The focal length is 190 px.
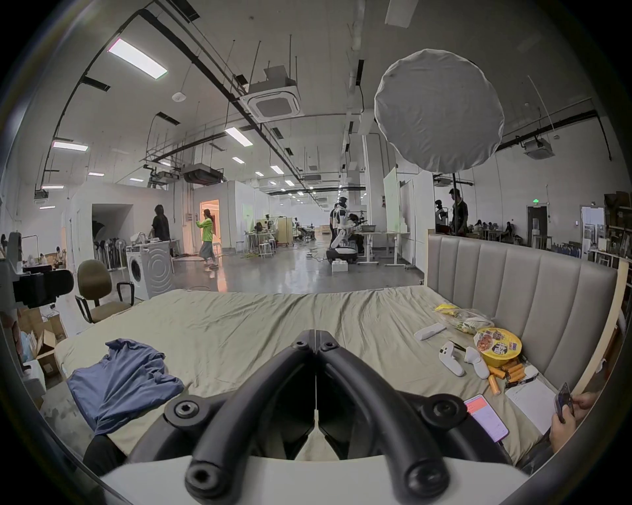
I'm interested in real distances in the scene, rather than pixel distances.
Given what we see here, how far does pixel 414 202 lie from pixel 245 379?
11.977 feet

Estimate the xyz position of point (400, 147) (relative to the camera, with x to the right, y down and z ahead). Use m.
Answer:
(0.564, -0.705, 1.037)

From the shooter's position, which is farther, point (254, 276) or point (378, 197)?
point (378, 197)

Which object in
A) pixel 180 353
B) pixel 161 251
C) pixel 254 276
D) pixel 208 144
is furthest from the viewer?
pixel 208 144

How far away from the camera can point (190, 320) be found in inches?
30.00

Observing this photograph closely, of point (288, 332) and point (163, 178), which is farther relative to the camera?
point (163, 178)

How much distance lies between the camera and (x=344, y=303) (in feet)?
3.182

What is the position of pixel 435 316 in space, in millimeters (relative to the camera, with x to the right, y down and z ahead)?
(548, 292, 714)

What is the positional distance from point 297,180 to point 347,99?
388.0cm

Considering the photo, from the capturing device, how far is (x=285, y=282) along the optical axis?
10.410 ft

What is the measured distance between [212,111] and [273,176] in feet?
12.547

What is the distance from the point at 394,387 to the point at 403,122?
131.4 cm

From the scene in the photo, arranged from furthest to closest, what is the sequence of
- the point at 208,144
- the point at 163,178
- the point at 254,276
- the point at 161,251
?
the point at 208,144 > the point at 163,178 > the point at 254,276 > the point at 161,251

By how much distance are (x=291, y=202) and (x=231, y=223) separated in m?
2.596

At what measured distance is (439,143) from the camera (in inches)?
34.14

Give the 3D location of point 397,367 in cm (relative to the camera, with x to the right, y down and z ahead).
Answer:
(24.5, 34.6, 45.9)

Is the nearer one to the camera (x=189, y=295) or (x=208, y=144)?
(x=189, y=295)

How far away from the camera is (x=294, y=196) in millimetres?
7550

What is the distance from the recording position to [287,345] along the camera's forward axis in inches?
24.52

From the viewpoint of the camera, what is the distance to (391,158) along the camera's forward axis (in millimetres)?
5410

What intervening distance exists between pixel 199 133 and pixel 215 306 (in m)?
7.619

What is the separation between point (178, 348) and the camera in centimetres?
52.5

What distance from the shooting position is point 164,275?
219.6 centimetres
